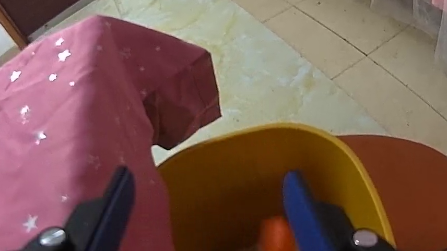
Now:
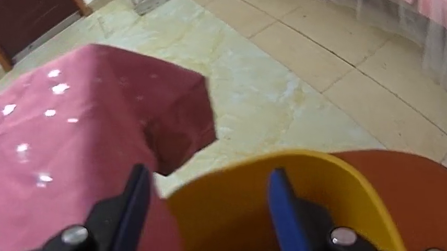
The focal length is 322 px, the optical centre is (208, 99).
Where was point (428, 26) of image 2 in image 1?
[441, 18]
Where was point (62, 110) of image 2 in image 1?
[63, 75]
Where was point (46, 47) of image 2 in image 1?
[61, 26]
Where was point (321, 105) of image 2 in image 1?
[331, 91]
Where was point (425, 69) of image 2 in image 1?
[436, 62]
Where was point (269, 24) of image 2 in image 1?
[283, 9]
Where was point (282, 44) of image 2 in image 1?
[295, 30]
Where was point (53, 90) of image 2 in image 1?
[57, 57]
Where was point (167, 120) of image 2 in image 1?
[169, 93]
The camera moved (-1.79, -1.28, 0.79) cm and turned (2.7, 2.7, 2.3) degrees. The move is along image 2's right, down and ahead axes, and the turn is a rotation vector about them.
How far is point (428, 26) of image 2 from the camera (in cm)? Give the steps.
Same point in image 1: (441, 18)
Lens distortion: too large to triangulate
Depth by eye ≈ 86.6 cm
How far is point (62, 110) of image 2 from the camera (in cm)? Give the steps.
Same point in image 1: (63, 75)
Lens distortion: too large to triangulate
Depth by eye ≈ 24.7 cm
